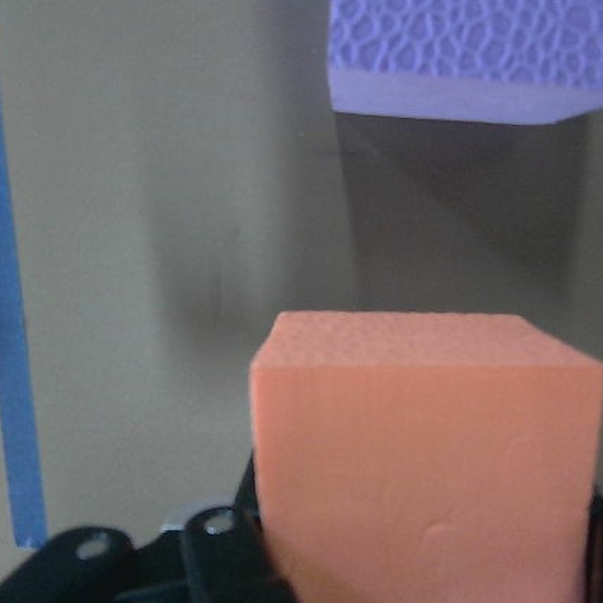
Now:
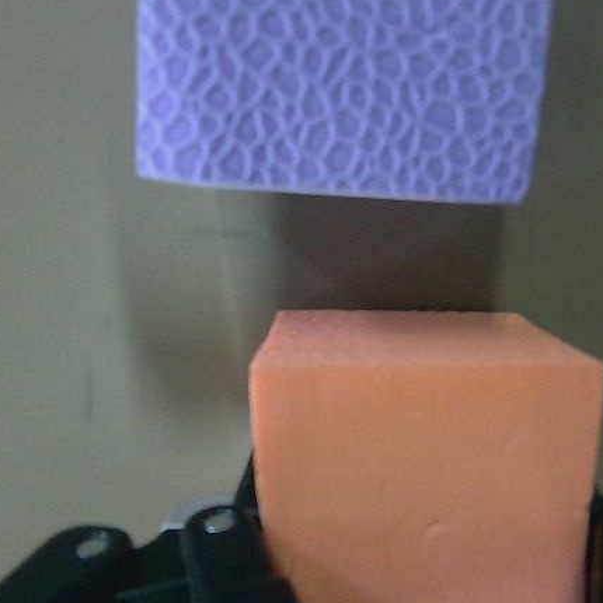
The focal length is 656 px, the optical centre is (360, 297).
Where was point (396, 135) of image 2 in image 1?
[541, 33]
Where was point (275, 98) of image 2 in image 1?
[443, 2]
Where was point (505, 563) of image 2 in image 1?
moved
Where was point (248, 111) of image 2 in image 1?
[421, 13]
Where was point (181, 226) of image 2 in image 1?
[302, 148]
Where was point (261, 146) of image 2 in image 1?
[430, 43]
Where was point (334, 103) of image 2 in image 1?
[491, 6]
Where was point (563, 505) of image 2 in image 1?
moved
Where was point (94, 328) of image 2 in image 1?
[224, 241]
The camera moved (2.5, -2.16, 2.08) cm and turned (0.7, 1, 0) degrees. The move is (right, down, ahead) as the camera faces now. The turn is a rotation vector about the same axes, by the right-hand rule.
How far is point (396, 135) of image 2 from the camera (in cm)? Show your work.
Same point in image 1: (541, 33)
Lens distortion: small
Corrected for the turn = (541, 33) rotated by (-0.7, -1, 0) degrees = (528, 43)
Disparity in x = 528 - 396 = 132 px
Pixels from centre = 528 - 360 = 168 px
Depth = (focal length · move right - pixels from centre · move ahead) / disparity = (656 · 2.5 - 168 · 2.08) / 132 = (1640 - 349.44) / 132 = 1290.56 / 132 = 9.8 cm
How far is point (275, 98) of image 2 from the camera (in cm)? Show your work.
Same point in image 1: (443, 2)
Lens distortion: small
Corrected for the turn = (443, 2) rotated by (-0.7, -1, 0) degrees = (431, 12)
Disparity in x = 431 - 275 = 156 px
Pixels from centre = 431 - 360 = 71 px
Depth = (focal length · move right - pixels from centre · move ahead) / disparity = (656 · 2.5 - 71 · 2.08) / 156 = (1640 - 147.68) / 156 = 1492.32 / 156 = 9.6 cm
